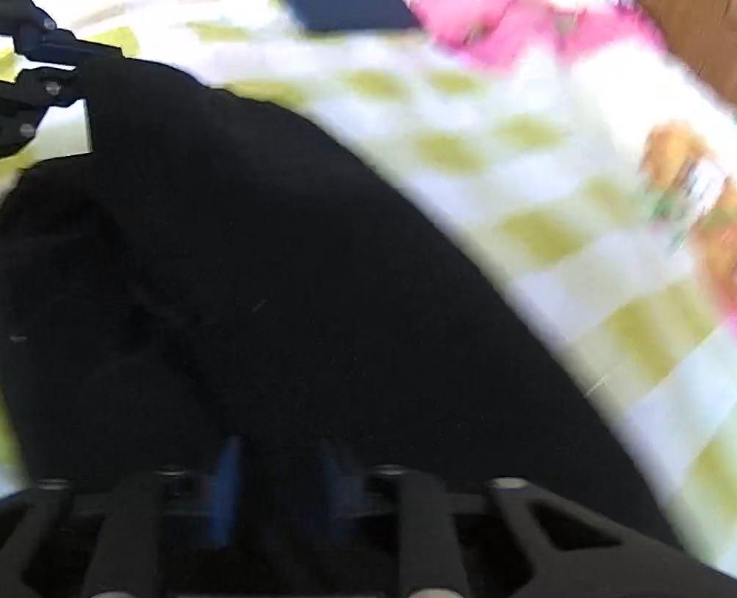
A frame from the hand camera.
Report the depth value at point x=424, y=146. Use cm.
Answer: approx. 42 cm
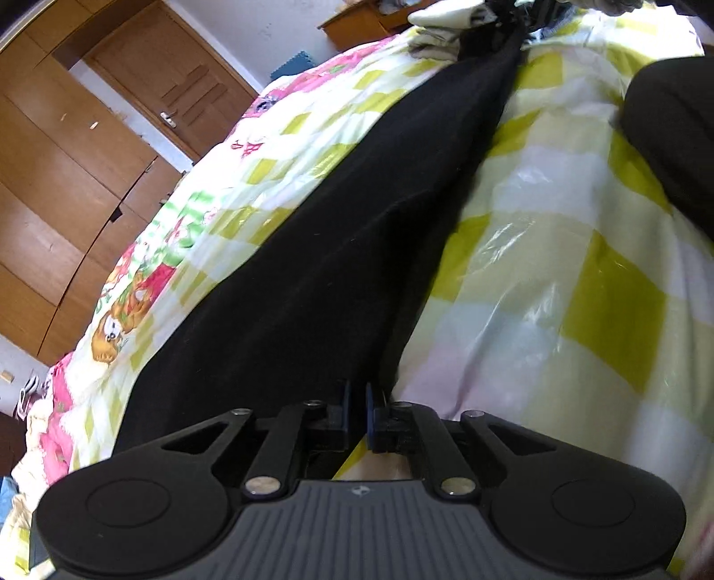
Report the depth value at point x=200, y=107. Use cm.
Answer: approx. 221 cm
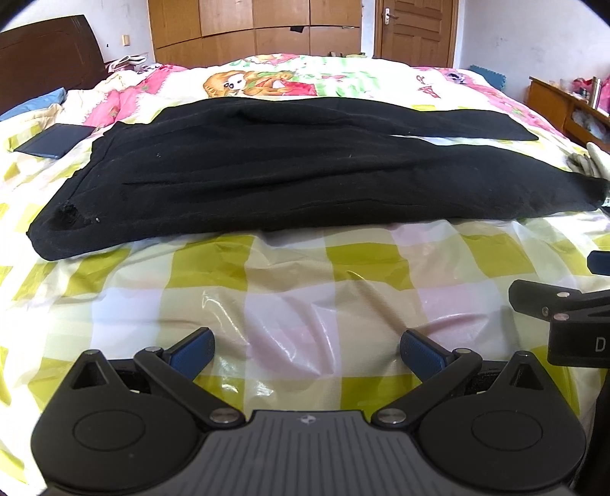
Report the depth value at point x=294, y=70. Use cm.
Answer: approx. 82 cm
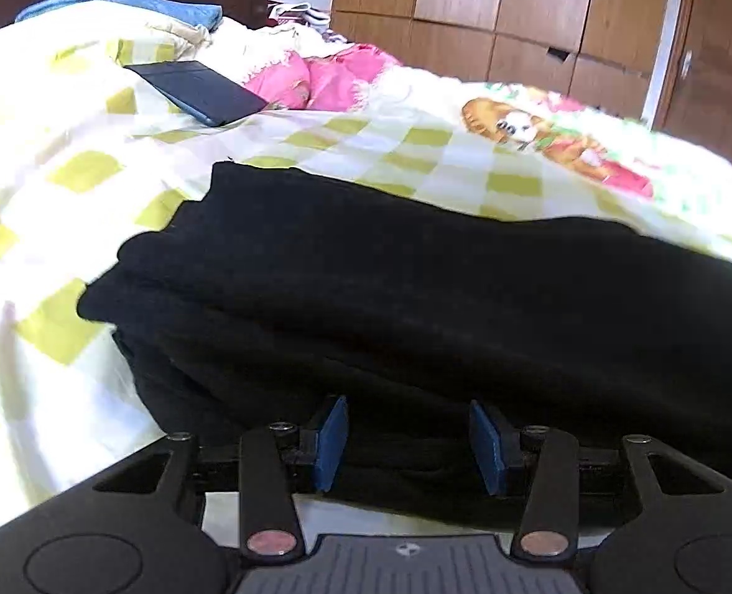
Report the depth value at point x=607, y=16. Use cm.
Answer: approx. 171 cm
